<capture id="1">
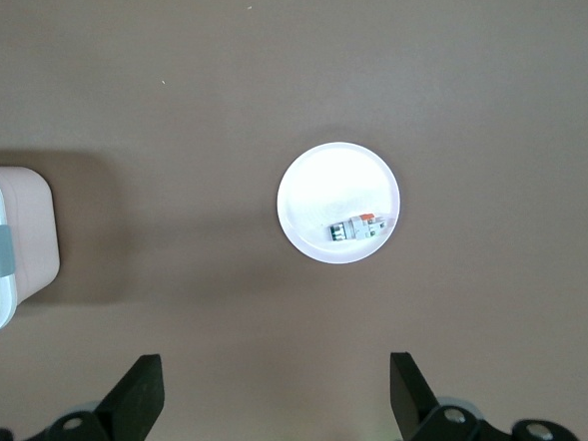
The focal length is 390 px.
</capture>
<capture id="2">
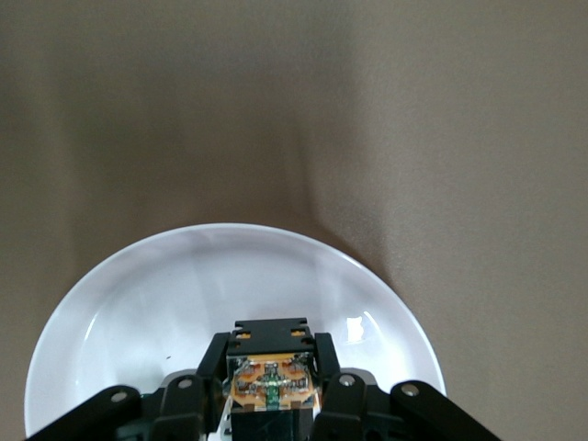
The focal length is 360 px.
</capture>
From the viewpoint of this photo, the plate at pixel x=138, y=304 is 0.156 m away.
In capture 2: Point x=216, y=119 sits 0.150 m from the camera.
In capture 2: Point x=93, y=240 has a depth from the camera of 0.159 m.
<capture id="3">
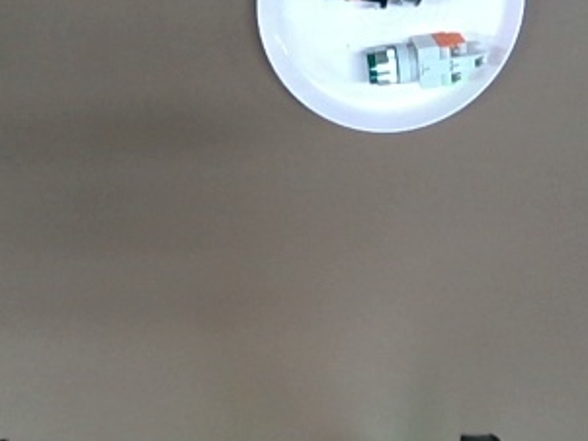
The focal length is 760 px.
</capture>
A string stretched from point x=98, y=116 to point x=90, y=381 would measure 0.250 m.
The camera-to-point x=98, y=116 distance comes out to 0.565 m.
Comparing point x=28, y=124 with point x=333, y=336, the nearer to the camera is point x=28, y=124.
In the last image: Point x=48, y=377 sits 0.674 m from the camera.
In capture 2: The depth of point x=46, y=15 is 0.145 m.
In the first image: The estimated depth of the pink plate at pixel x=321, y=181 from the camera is 0.585 m.
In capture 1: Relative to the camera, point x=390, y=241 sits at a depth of 0.601 m.
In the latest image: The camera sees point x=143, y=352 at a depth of 0.662 m.
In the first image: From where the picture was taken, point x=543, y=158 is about 0.565 m away.
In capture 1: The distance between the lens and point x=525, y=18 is 0.533 m.
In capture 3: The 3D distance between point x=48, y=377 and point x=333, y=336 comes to 0.255 m.
